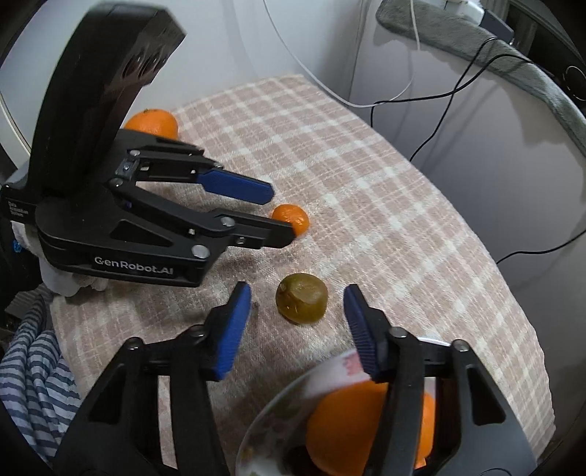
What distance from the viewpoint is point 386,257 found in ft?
0.57

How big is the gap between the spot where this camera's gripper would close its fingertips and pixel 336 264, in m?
0.05

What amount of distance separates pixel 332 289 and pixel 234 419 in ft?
0.39

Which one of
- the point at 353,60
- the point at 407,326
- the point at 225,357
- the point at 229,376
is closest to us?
the point at 225,357

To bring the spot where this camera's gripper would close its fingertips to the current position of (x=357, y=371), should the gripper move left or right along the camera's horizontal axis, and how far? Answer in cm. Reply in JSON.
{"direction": "right", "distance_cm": 3.6}

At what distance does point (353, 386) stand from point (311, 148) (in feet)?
0.71

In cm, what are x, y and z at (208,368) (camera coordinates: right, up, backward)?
(-2.9, -4.6, -6.1)

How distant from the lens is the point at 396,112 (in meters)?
0.36

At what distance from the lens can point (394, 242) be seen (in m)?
0.18

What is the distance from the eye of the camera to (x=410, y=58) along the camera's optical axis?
0.859 ft

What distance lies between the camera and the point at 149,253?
0.234ft

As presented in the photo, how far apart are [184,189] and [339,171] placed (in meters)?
0.15

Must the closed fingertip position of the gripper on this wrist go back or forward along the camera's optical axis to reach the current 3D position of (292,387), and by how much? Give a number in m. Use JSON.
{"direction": "back", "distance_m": 0.031}

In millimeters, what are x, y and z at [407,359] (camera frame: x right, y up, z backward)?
(38, -44, -61)

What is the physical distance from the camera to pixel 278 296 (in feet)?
0.45

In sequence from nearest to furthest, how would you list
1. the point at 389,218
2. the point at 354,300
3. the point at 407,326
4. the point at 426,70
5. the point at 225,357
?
the point at 225,357 < the point at 354,300 < the point at 407,326 < the point at 389,218 < the point at 426,70

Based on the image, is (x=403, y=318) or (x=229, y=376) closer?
(x=229, y=376)

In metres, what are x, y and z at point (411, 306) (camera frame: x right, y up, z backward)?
(0.091, -0.059, -0.153)

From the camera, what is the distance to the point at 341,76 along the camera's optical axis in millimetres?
396

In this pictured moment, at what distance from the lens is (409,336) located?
73mm

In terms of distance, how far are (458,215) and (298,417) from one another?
0.24m

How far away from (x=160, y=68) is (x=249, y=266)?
15.4 centimetres

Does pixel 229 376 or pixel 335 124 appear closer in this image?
pixel 229 376

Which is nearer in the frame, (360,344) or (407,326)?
(360,344)

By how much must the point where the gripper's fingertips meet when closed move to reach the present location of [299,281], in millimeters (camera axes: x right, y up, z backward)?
(2, 6, -6)

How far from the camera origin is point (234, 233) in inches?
4.41

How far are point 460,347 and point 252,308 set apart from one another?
0.431 feet
